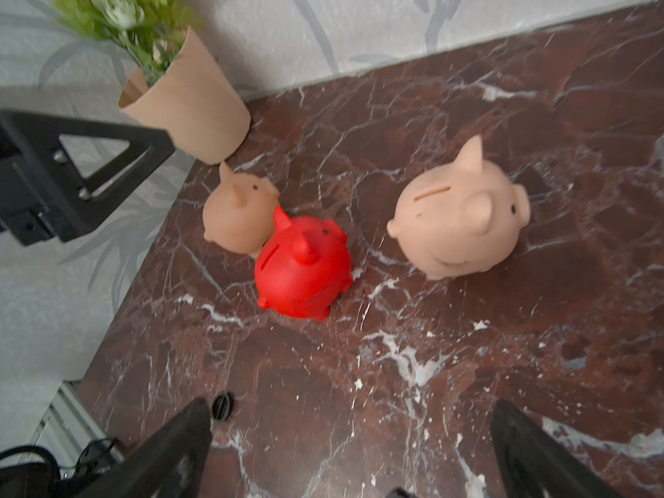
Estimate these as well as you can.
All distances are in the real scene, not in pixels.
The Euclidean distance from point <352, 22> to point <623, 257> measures 20.5 inches.
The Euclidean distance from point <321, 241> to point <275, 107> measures 17.9 inches.
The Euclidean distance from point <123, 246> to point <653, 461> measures 35.1 inches.
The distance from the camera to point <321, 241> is 12.2 inches.
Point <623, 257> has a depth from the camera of 9.3 inches.
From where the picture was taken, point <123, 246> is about 27.2 inches away.
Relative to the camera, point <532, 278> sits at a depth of 10.5 inches.
